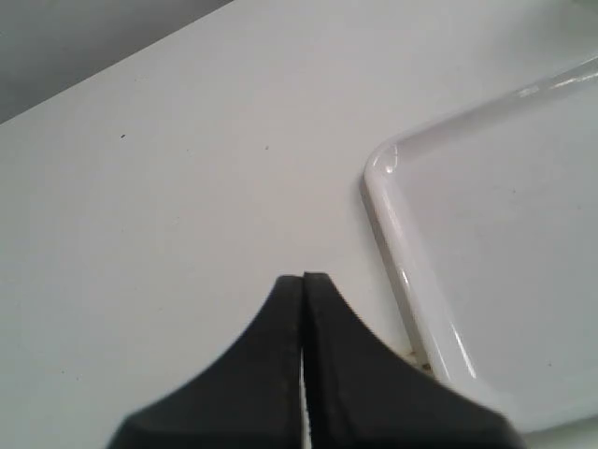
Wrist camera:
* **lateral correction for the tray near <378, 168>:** Right
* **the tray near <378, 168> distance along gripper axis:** 0.24 meters
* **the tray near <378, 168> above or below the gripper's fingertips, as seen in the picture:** Above
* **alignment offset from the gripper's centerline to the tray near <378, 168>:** Right: 0.06 meters and down: 0.03 meters
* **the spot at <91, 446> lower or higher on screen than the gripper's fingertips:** Lower
